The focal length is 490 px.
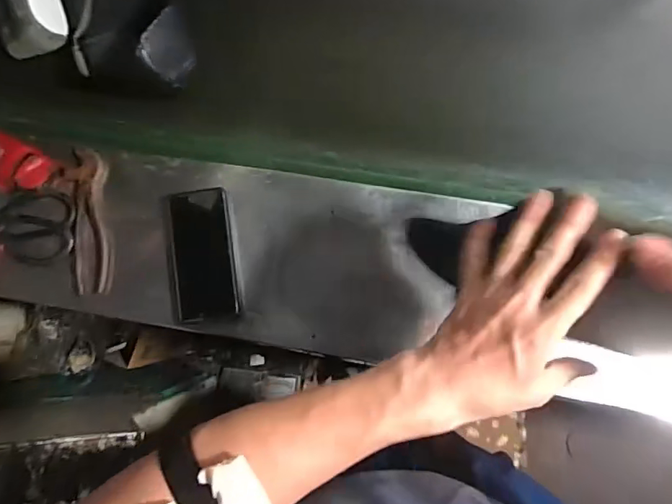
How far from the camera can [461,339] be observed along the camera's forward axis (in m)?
0.358

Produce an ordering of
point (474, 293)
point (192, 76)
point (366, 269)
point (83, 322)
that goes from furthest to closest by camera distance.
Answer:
point (83, 322), point (192, 76), point (366, 269), point (474, 293)

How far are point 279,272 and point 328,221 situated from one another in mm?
93

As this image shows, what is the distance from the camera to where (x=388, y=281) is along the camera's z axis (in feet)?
2.061

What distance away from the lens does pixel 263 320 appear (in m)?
0.641

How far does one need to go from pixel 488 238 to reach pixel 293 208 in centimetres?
30.4

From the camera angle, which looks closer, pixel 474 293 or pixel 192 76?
pixel 474 293

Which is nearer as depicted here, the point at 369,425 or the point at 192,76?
the point at 369,425

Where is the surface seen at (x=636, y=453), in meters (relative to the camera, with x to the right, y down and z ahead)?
(0.782, 0.520, 1.255)

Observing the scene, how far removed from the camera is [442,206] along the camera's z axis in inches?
24.44

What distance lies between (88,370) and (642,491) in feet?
4.650

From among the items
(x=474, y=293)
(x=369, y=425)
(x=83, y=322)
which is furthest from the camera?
(x=83, y=322)

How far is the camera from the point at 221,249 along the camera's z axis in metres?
0.641

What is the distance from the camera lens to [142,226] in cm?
65.6

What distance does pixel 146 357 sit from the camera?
1293 mm

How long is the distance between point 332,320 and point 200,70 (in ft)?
1.507

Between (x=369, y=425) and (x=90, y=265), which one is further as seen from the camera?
(x=90, y=265)

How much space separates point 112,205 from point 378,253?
0.359 m

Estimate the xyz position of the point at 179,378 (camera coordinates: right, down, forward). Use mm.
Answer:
(-431, 350, 1420)

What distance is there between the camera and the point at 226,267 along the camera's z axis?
640 millimetres

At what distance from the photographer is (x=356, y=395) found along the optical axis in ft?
1.125

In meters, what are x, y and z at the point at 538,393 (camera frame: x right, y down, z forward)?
(0.157, 0.108, 0.373)

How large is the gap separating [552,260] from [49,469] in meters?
0.821
